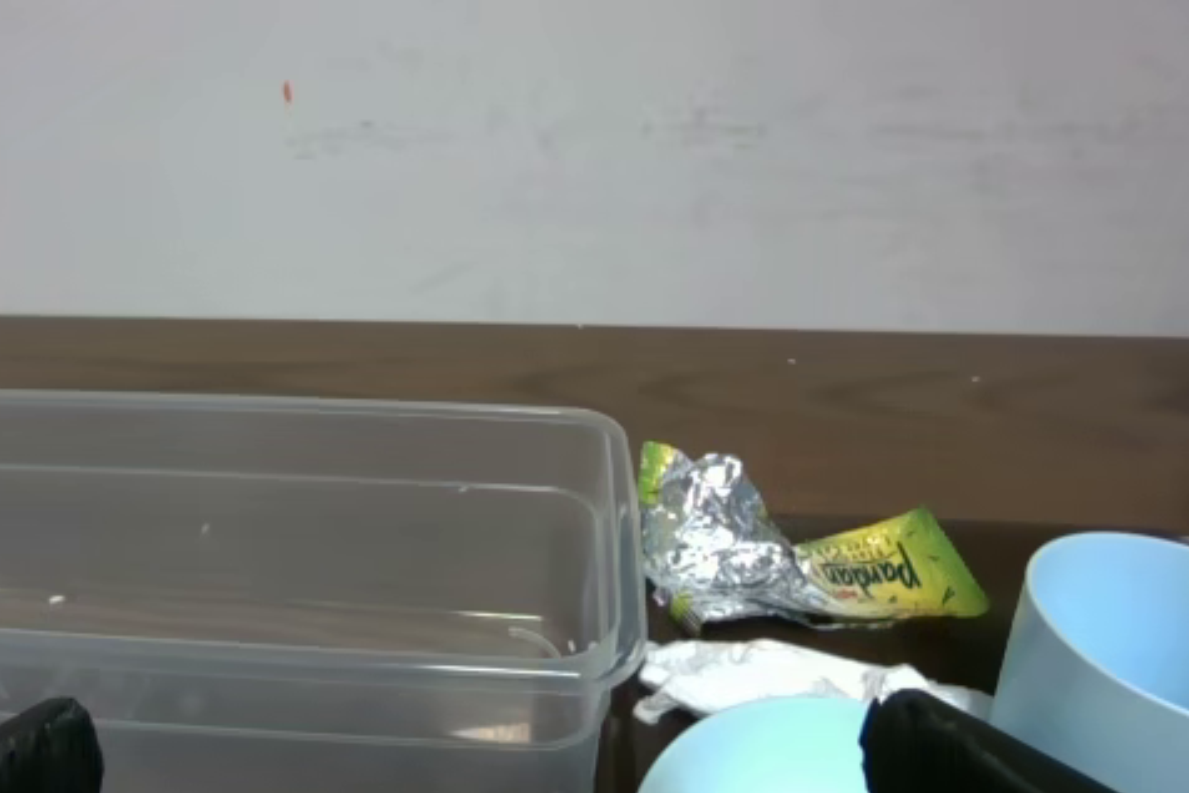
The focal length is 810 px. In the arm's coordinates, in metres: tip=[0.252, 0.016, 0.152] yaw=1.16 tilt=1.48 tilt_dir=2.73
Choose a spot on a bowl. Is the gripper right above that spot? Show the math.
Bowl: at (764, 761)
Where the gripper would land: below the image
Offset right in the image ≈ 0.084 m
Offset up in the image ≈ 0.095 m
Image right, in the arm's axes = (cos(yaw), sin(yaw)) = (cos(1.16), sin(1.16)) = (0.399, 0.917)
Image up, in the arm's axes = (-sin(yaw), cos(yaw)) = (-0.917, 0.399)
Move = offset right × image right + offset up × image up = 0.084 × (0.399, 0.917) + 0.095 × (-0.917, 0.399) = (-0.054, 0.115) m
Target = tip + move = (0.252, 0.016) + (-0.054, 0.115) = (0.198, 0.131) m
Distance to move = √((-0.054)² + 0.115²) = 0.127 m
Lined up (within 0.02 m)? 0.127 ≥ 0.02, so no
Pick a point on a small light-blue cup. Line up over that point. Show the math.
Small light-blue cup: at (1135, 696)
Where the gripper would land: below the image
Offset right in the image ≈ 0.160 m
Offset up in the image ≈ 0.074 m
Image right, in the arm's axes = (cos(yaw), sin(yaw)) = (cos(1.16), sin(1.16)) = (0.399, 0.917)
Image up, in the arm's axes = (-sin(yaw), cos(yaw)) = (-0.917, 0.399)
Move = offset right × image right + offset up × image up = 0.160 × (0.399, 0.917) + 0.074 × (-0.917, 0.399) = (-0.004, 0.176) m
Target = tip + move = (0.252, 0.016) + (-0.004, 0.176) = (0.248, 0.192) m
Distance to move = √((-0.004)² + 0.176²) = 0.176 m
Lined up before moving (within 0.02 m)? 0.176 ≥ 0.02, so no
